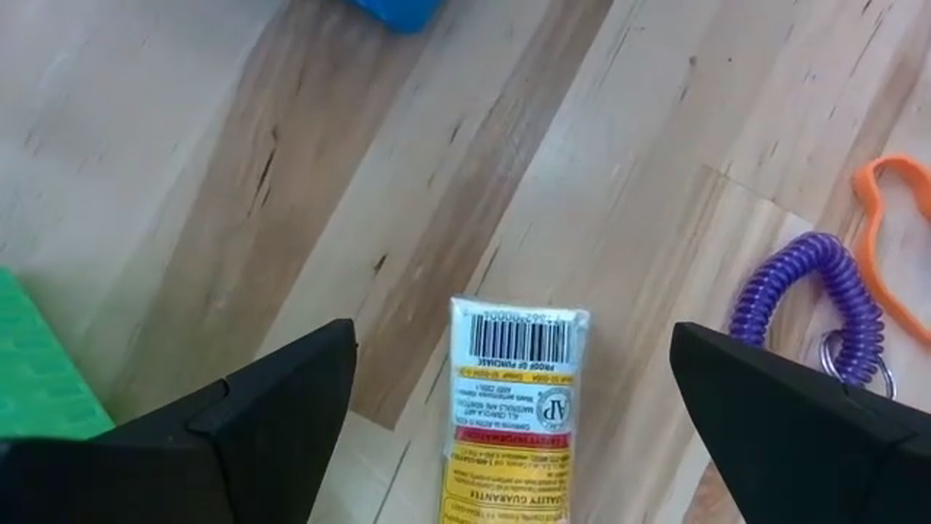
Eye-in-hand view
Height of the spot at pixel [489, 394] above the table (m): 0.016
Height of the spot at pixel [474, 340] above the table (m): 0.015
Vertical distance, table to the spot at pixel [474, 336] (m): 0.015
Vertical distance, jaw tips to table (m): 0.027
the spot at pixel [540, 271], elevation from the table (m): 0.000
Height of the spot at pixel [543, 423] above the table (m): 0.018
